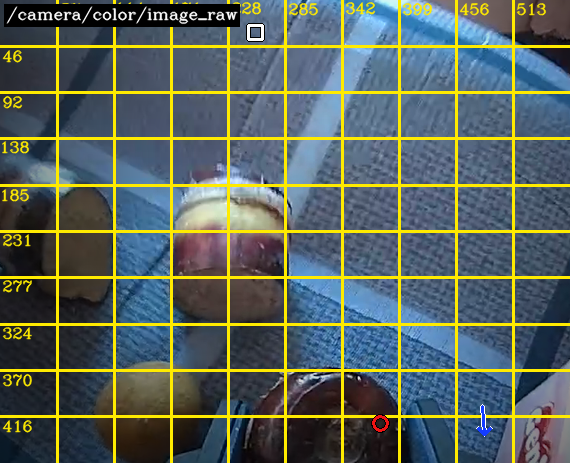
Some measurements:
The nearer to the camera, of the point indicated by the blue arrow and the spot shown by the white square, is the point indicated by the blue arrow.
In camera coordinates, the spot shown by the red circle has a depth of 10.4 centimeters.
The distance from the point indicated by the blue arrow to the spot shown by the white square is 16.5 centimeters.
